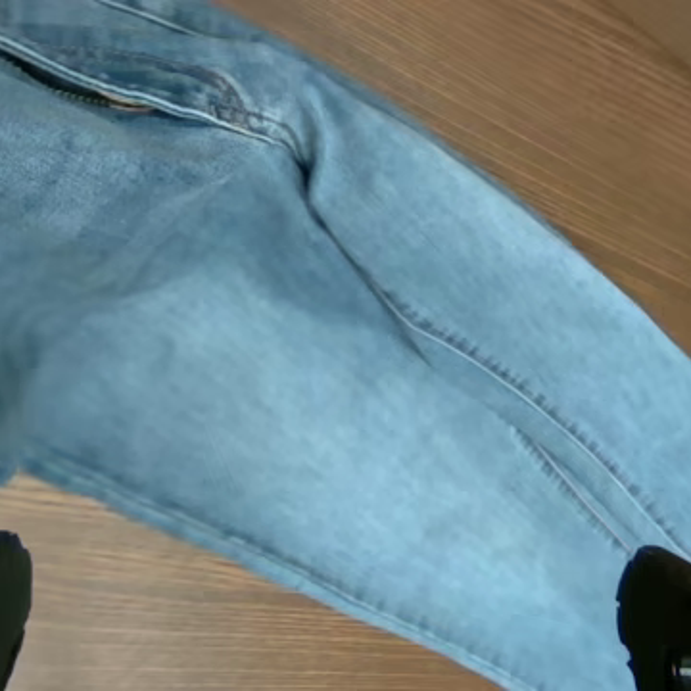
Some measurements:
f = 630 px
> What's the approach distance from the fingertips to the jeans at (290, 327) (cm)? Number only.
26.0
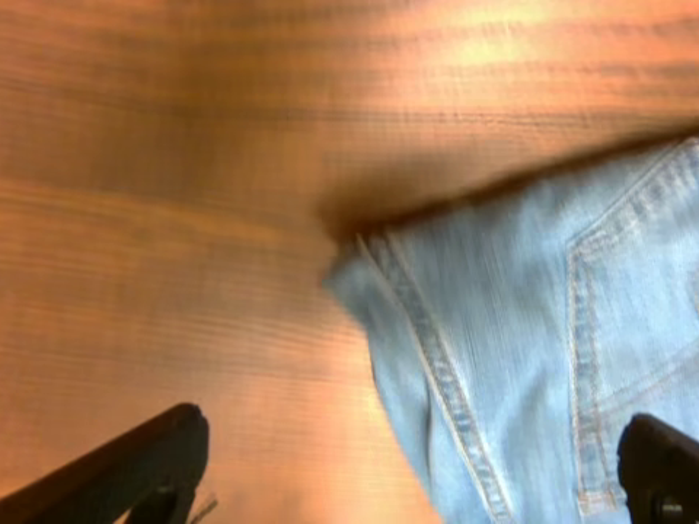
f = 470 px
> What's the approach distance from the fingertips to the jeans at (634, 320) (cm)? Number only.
12.5
